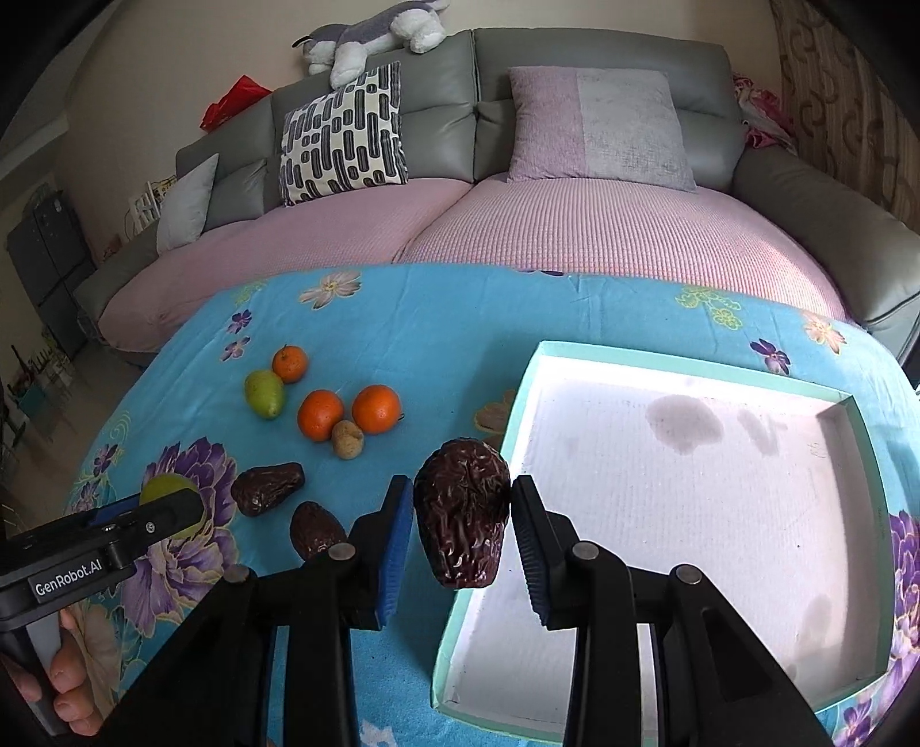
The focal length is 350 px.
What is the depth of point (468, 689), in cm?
13.0
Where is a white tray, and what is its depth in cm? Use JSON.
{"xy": [746, 476], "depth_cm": 17.2}
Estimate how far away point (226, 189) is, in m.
0.993
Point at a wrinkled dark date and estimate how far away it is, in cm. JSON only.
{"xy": [317, 530], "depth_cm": 17.5}
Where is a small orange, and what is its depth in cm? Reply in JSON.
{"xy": [375, 408], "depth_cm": 24.0}
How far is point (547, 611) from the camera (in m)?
0.066
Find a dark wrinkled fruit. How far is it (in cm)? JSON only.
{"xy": [464, 481], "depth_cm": 11.7}
